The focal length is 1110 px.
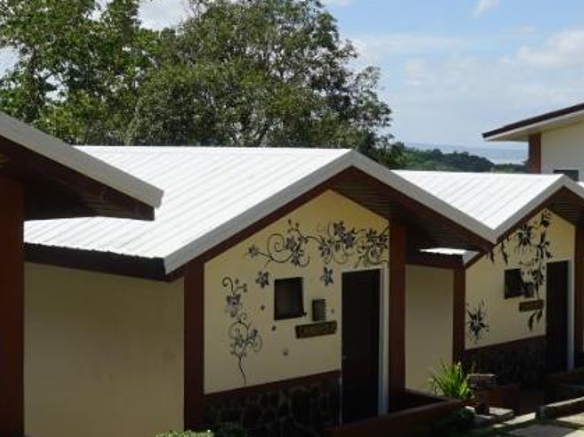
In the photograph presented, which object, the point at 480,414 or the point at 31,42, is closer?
the point at 480,414

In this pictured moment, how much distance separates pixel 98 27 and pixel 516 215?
70.8 feet

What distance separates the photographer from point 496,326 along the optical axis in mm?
18267

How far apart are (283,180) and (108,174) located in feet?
12.7

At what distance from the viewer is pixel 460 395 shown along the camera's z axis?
1520cm

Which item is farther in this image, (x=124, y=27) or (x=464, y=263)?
(x=124, y=27)

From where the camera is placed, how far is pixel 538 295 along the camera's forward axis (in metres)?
19.1

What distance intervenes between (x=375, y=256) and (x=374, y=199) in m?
0.87

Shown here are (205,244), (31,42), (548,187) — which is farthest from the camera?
(31,42)

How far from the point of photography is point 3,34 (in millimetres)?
35109

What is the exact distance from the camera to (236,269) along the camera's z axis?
43.7 feet

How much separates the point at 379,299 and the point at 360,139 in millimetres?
29636

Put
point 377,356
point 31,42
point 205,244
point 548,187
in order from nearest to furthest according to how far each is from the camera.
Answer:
point 205,244, point 377,356, point 548,187, point 31,42

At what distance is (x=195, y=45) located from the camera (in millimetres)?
43690

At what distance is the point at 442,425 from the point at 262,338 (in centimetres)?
269

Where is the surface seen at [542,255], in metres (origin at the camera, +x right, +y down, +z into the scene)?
(4.22, 0.61, 19.14)

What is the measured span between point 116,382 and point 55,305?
5.36 feet

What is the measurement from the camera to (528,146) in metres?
36.6

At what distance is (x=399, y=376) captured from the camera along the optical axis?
597 inches

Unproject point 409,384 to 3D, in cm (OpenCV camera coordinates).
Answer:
(172, 246, 1676)

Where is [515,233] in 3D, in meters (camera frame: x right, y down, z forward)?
(3.63, 0.22, 18.46)

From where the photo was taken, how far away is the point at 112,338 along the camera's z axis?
1371cm

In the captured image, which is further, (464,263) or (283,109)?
(283,109)
